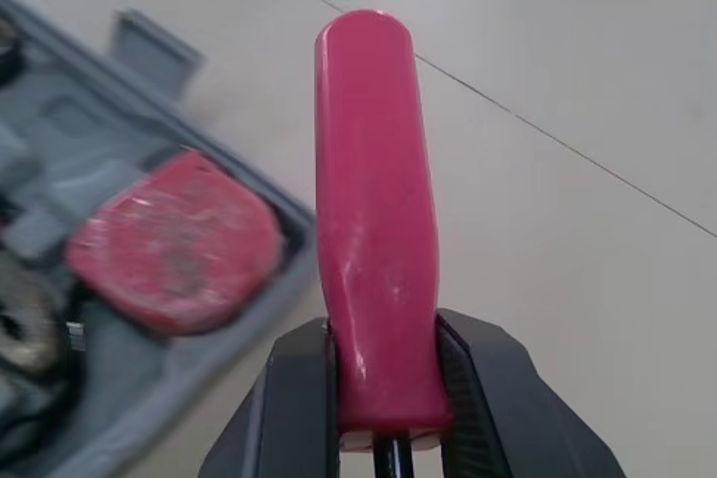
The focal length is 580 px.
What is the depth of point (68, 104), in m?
0.217
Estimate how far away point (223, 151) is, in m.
0.197
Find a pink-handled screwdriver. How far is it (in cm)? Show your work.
Position in the image: (373, 223)
Edge pixels: (331, 326), (434, 318)
Apparent span = √((434 − 331)² + (326 − 318)²) = 103 px
Physical span ≈ 1.6 cm
Depth = focal length × physical span ÷ apparent span = 580 × 1.6 ÷ 103 = 9.0 cm
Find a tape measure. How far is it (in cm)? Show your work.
Position in the image: (173, 244)
Edge pixels: (119, 308), (242, 185)
Apparent span = √((242 − 119)² + (308 − 185)²) = 174 px
Physical span ≈ 5.5 cm
Depth = focal length × physical span ÷ apparent span = 580 × 5.5 ÷ 174 = 18.3 cm
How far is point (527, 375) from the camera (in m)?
0.075
